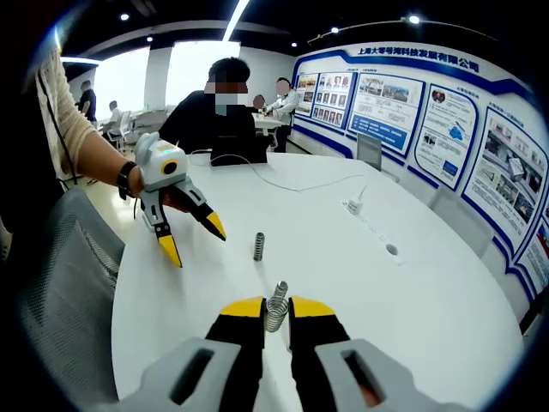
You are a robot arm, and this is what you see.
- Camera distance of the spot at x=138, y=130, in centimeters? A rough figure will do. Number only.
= 287
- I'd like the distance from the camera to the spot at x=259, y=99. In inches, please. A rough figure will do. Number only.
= 121
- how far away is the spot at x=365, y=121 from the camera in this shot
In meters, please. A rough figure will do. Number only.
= 2.16
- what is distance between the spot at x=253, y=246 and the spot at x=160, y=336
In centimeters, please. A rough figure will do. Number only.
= 23
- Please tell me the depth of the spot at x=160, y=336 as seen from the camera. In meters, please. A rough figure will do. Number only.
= 0.16
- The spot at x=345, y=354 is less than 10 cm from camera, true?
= Yep.
